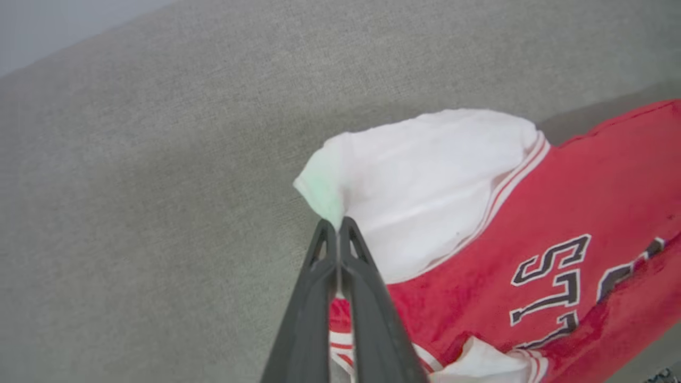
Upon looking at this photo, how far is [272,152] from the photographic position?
7.74 inches

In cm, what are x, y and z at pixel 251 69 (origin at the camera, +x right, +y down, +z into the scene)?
(-6.9, -8.8, 20.7)

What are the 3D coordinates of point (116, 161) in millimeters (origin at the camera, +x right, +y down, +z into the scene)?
(-169, -15, 194)

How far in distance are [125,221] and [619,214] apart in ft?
1.203

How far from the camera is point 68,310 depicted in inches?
7.19

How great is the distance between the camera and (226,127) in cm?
19.9

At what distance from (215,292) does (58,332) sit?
0.126 metres

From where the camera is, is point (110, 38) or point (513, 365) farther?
point (110, 38)

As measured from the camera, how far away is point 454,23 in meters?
0.221

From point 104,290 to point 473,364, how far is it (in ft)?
0.877

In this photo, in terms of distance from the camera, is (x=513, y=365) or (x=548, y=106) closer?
(x=513, y=365)

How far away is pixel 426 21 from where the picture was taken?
220 millimetres

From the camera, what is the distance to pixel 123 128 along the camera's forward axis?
19.8cm

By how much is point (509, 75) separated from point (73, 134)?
0.356 meters

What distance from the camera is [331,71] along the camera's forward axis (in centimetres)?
20.7

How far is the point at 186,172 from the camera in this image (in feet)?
0.637

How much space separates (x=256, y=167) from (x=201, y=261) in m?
0.079

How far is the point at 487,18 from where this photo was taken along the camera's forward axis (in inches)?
8.81

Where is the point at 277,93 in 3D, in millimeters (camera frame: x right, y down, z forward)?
(-47, -68, 203)

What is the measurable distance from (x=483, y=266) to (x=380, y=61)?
17.2 cm
